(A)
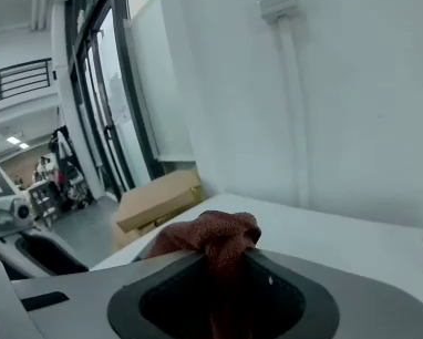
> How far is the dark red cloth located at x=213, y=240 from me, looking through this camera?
about 4.0 in
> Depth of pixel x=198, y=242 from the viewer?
about 4.1 in
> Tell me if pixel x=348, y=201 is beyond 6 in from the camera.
yes
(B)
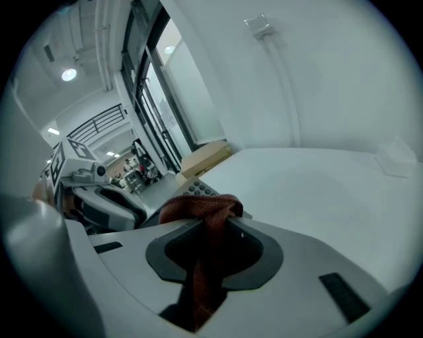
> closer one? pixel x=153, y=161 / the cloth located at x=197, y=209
the cloth located at x=197, y=209
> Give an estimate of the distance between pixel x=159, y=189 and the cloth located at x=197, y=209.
about 113.6 in
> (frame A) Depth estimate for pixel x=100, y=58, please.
about 62.9 in
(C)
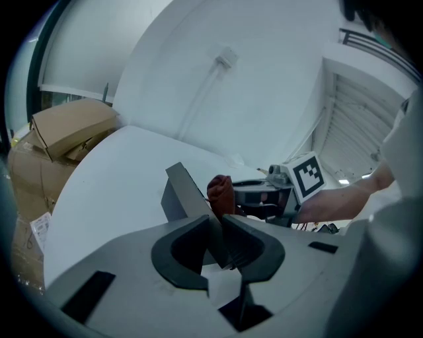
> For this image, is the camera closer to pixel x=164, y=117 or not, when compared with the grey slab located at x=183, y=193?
no
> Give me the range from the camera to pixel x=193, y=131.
about 21.5 in
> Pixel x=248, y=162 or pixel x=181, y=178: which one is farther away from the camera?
pixel x=248, y=162
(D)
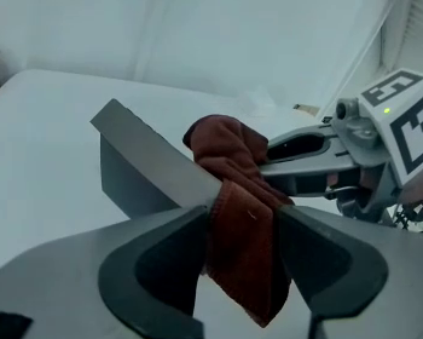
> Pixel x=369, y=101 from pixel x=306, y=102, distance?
about 52.6 in
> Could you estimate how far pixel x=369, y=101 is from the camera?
about 4.6 in
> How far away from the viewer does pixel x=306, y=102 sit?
about 48.2 in
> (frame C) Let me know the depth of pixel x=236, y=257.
about 2.9 in
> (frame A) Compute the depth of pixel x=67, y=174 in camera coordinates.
about 102.2 in
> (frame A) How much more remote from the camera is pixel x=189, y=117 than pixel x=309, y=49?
about 10.5 in
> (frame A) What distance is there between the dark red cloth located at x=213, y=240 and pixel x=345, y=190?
about 15.3 in
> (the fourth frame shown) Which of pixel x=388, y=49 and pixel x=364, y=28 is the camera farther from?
pixel x=388, y=49
